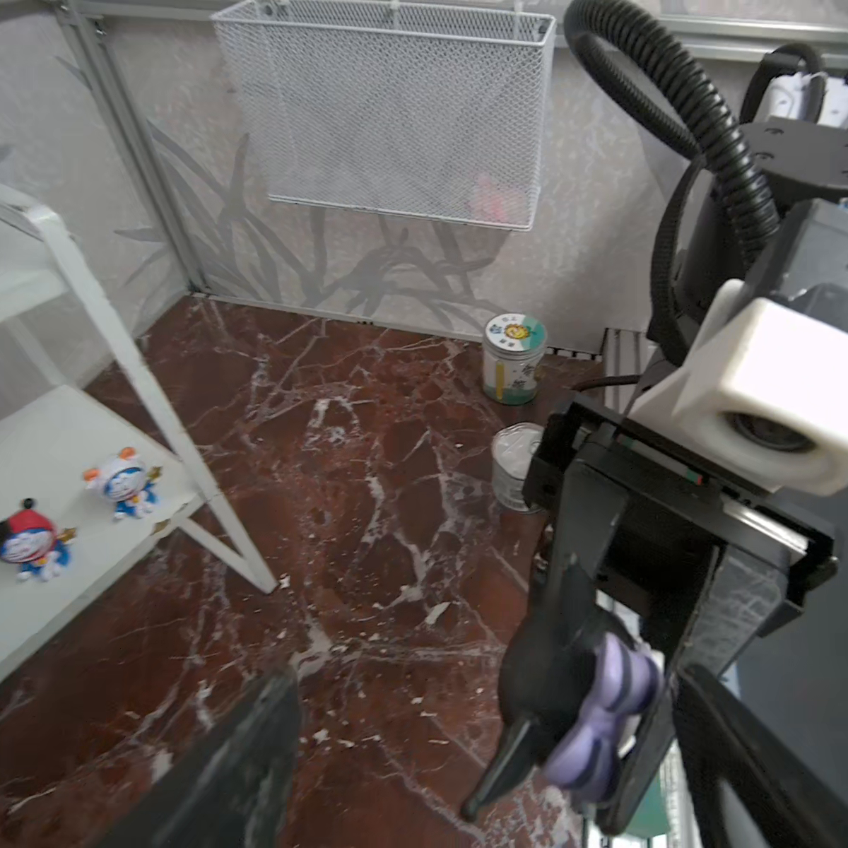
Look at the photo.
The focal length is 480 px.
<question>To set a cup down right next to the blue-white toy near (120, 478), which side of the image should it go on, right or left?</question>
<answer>left</answer>
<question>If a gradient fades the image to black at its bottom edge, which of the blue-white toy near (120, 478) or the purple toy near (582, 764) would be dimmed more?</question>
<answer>the purple toy</answer>
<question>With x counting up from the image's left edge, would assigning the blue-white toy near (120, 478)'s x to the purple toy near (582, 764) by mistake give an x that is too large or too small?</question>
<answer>too small</answer>
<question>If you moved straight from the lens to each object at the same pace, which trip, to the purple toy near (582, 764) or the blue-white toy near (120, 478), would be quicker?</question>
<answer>the purple toy</answer>
